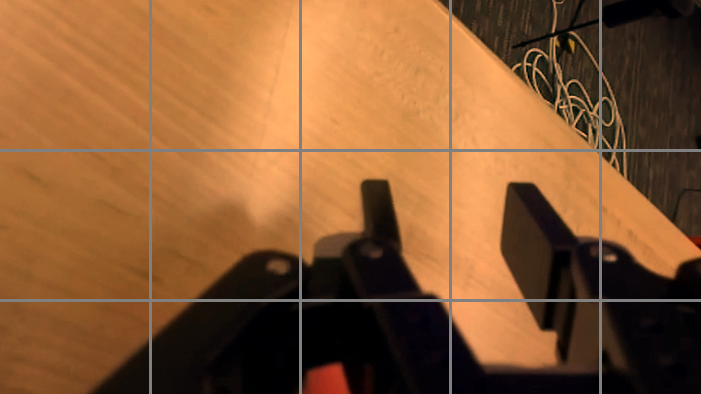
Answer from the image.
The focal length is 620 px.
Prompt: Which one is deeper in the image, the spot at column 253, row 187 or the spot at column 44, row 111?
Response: the spot at column 253, row 187

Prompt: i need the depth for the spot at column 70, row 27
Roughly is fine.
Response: 165 mm

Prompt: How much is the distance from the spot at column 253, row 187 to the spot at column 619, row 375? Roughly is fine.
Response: 125 mm

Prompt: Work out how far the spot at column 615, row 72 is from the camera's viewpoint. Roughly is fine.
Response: 2274 mm

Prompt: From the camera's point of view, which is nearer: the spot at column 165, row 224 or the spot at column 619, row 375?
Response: the spot at column 619, row 375

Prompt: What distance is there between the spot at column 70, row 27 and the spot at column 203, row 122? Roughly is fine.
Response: 45 mm

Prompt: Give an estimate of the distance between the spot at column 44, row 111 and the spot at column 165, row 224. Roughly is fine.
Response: 44 mm

